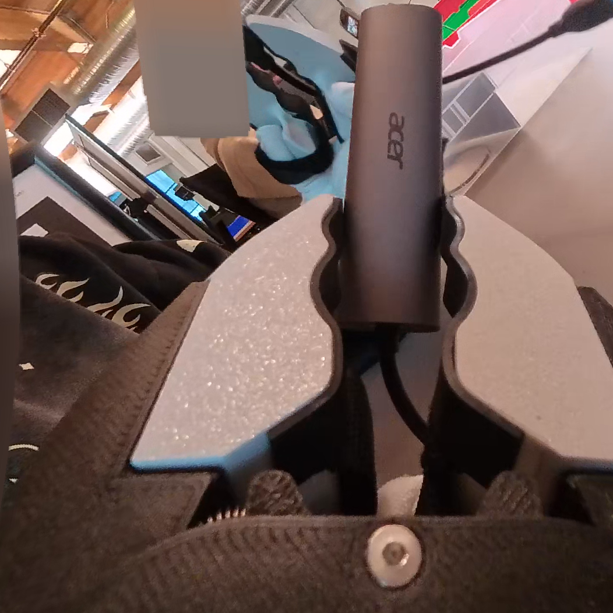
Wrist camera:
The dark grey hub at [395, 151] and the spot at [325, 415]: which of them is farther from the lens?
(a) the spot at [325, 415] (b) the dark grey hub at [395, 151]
(b) the dark grey hub at [395, 151]
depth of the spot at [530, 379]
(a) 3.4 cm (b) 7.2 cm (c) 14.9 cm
(b) 7.2 cm
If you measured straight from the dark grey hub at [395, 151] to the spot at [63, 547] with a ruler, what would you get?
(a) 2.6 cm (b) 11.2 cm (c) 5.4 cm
(b) 11.2 cm
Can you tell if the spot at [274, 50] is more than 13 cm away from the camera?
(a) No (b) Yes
(b) Yes
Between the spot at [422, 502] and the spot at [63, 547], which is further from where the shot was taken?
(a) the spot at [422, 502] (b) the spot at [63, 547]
(a) the spot at [422, 502]
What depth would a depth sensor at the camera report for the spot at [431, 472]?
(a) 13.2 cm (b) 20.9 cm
(b) 20.9 cm
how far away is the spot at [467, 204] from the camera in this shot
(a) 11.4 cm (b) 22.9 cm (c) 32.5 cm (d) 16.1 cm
(a) 11.4 cm
